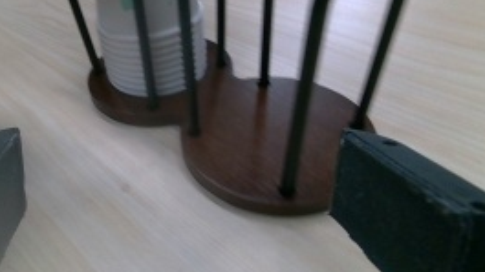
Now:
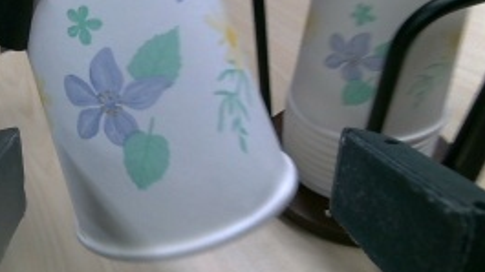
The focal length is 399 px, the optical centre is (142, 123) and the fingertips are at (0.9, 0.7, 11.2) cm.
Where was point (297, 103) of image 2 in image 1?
[101, 24]
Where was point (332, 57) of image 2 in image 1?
out of view
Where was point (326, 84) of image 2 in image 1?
out of view
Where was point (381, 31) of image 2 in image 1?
out of view
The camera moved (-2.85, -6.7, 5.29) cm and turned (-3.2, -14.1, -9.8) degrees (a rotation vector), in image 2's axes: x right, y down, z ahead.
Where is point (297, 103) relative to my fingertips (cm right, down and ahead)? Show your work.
Same point in image 1: (101, 24)
Lens distortion: small
Without the rotation = (101, 24) rotated by (3.2, 14.1, 9.8) degrees = (219, 2)
Shift in y = 2 - 103 = -101 px
Pixels from centre = 2 - 123 = -121 px
Depth = (focal length * move down - pixels from centre * move ahead) / shift = (399 * (-6.7) - (-121) * 5.29) / (-101) = (-2673.3 - (-640.09)) / (-101) = -2033.21 / (-101) = 20.1 cm
Right of the camera = (x - centre x) * depth / focal length = (297 - 142) * 20.1 / 399 = 7.8 cm
Down from the camera = (y - centre y) * depth / focal length = (103 - 123) * 20.1 / 399 = -1.0 cm
From the fingertips = (right, down, depth) - fingertips = (7.8, -1.0, 20.1) - (0.9, 0.7, 11.2) = (6.9, -1.7, 8.9) cm
Between the fingers? no
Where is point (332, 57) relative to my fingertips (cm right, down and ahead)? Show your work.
Same point in image 1: out of view, so can't triangulate
Depth: about 16.6 cm
Right of the camera = (x - centre x) * depth / focal length = (332 - 142) * 16.6 / 399 = 7.9 cm
Down from the camera = (y - centre y) * depth / focal length = (57 - 123) * 16.6 / 399 = -2.7 cm
From the fingertips = (right, down, depth) - fingertips = (7.9, -2.7, 16.6) - (0.9, 0.7, 11.2) = (7.0, -3.4, 5.4) cm
Between the fingers? no
